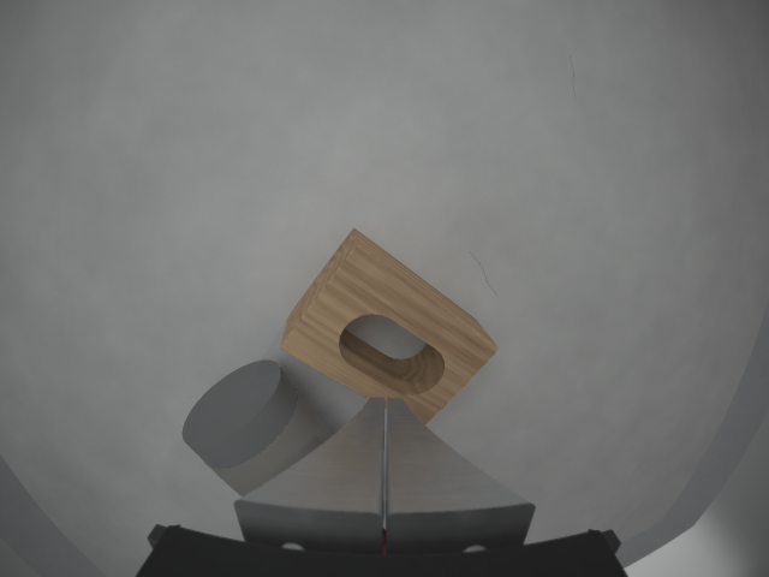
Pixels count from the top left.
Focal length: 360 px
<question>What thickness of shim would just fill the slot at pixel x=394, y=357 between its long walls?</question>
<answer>28 millimetres</answer>
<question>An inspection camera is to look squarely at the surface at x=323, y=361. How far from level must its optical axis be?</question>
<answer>90 deg</answer>
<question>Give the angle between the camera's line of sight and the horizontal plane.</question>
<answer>68 deg</answer>
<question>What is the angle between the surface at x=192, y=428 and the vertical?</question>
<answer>0 deg</answer>
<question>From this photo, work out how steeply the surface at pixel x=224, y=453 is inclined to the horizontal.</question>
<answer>0 deg</answer>
